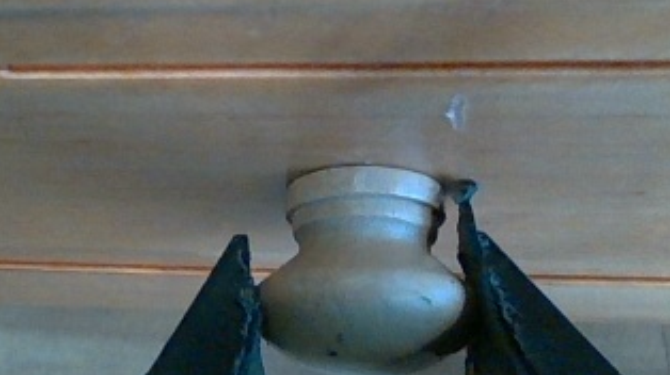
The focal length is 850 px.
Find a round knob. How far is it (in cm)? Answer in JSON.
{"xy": [363, 271], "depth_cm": 8.4}
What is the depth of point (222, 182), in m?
0.096
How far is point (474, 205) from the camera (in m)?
0.099
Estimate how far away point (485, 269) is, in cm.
8.4
